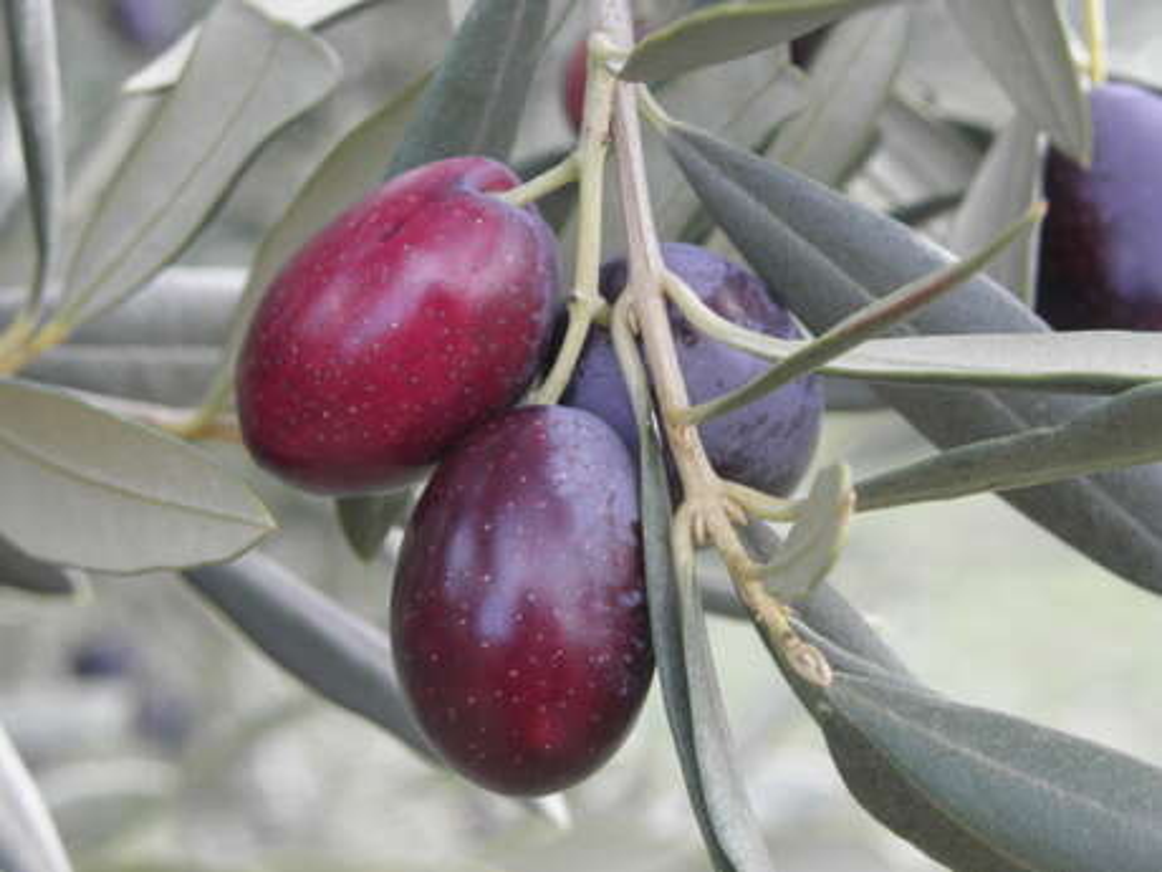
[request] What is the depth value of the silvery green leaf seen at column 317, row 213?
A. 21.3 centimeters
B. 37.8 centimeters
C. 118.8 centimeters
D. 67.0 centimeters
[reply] A.
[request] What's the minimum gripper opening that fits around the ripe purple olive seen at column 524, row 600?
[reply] 1.5 centimeters.
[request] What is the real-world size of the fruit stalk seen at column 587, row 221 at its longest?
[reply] 2.3 centimeters.
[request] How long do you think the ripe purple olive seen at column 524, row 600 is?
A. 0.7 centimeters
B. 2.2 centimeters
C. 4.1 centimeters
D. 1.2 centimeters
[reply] B.
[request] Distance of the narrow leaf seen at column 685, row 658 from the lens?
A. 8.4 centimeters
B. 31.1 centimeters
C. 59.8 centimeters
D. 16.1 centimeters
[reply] D.
